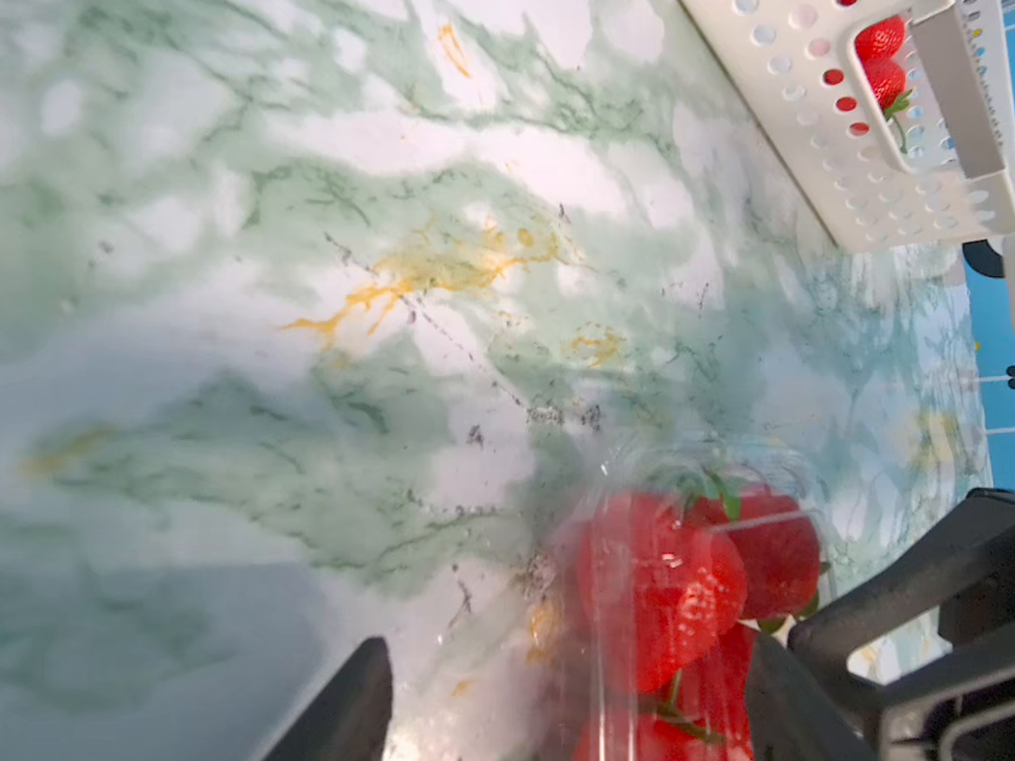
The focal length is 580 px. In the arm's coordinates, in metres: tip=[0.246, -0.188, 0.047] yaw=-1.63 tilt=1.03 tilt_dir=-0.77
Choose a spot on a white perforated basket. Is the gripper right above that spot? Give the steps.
White perforated basket: at (824, 119)
Where the gripper would land: (432, 634)
Offset right in the picture ~ 0.166 m
Offset up in the picture ~ 0.171 m
Picture right, in the arm's axes = (cos(yaw), sin(yaw)) = (cos(-1.63), sin(-1.63)) = (-0.059, -0.998)
Picture up, in the arm's axes = (-sin(yaw), cos(yaw)) = (0.998, -0.059)
Move = offset right * picture right + offset up * picture up = 0.166 * (-0.059, -0.998) + 0.171 * (0.998, -0.059) = (0.161, -0.176) m
Goal = tip + move = (0.246, -0.188) + (0.161, -0.176) = (0.407, -0.364) m
Distance to move = sqrt(0.161**2 + (-0.176)**2) = 0.239 m
Lined up (within 0.02 m)? 0.239 >= 0.02, so no
